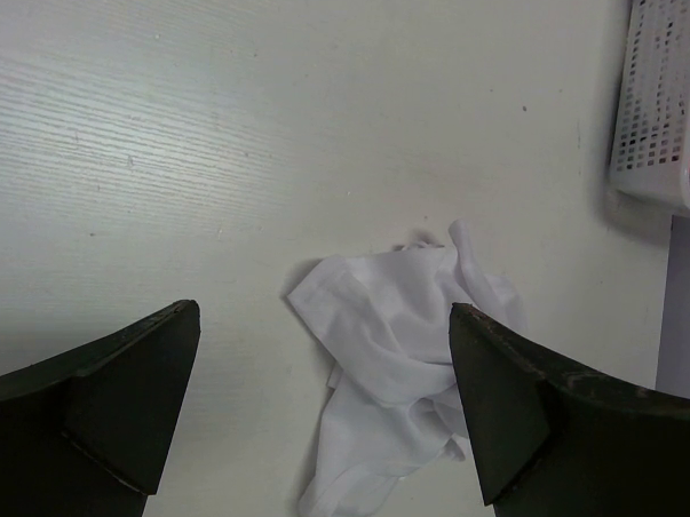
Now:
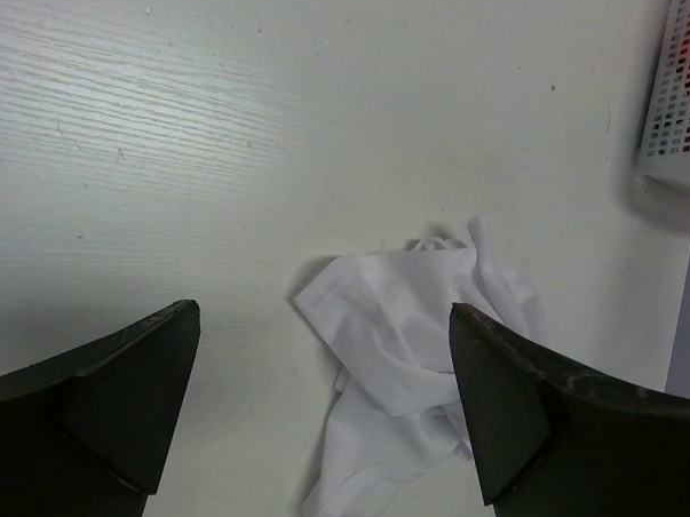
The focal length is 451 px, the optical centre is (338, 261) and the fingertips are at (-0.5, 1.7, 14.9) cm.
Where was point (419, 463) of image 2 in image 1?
[411, 458]
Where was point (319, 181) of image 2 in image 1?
[310, 188]
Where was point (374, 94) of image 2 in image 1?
[359, 111]
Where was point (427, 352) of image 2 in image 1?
[414, 344]
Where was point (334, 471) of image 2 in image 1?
[329, 467]
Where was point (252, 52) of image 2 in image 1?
[248, 73]
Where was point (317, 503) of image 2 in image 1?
[312, 499]
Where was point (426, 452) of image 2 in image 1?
[417, 445]
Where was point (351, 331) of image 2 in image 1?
[342, 326]
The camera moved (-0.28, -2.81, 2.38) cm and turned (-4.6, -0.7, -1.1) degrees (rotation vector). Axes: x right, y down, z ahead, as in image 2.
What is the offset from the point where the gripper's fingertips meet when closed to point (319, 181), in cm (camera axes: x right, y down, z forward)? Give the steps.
In image 1: (310, 188)
Lens distortion: small
Corrected for the turn = (310, 188) rotated by (4.6, 0.7, 1.1) degrees = (317, 150)
Disparity in y = 150 - 181 = -31 px
Pixels from centre = 150 - 261 = -111 px
Depth = (focal length × move down - pixels from centre × move ahead) / disparity = (451 × (-2.81) - (-111) × 2.38) / (-31) = (-1267.31 - (-264.18)) / (-31) = -1003.13 / (-31) = 32.4 cm
Right of the camera = (x - centre x) × depth / focal length = (319 - 338) × 32.4 / 451 = -1.4 cm
Down from the camera = (y - centre y) × depth / focal length = (181 - 261) × 32.4 / 451 = -5.7 cm
From the fingertips = (right, down, depth) - fingertips = (-1.4, -5.7, 32.4) - (-0.5, 1.7, 14.9) = (-0.9, -7.4, 17.5) cm
Between the fingers? no
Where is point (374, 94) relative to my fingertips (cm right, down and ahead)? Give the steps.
In image 1: (359, 111)
Lens distortion: small
Corrected for the turn = (359, 111) rotated by (4.6, 0.7, 1.1) degrees = (369, 70)
Disparity in y = 70 - 94 = -24 px
Pixels from centre = 70 - 261 = -191 px
Depth = (focal length × move down - pixels from centre × move ahead) / disparity = (451 × (-2.81) - (-191) × 2.38) / (-24) = (-1267.31 - (-454.58)) / (-24) = -812.73 / (-24) = 33.9 cm
Right of the camera = (x - centre x) × depth / focal length = (374 - 338) × 33.9 / 451 = 2.7 cm
Down from the camera = (y - centre y) × depth / focal length = (94 - 261) × 33.9 / 451 = -12.6 cm
From the fingertips = (right, down, depth) - fingertips = (2.7, -12.6, 33.9) - (-0.5, 1.7, 14.9) = (3.2, -14.3, 19.0) cm
Between the fingers? no
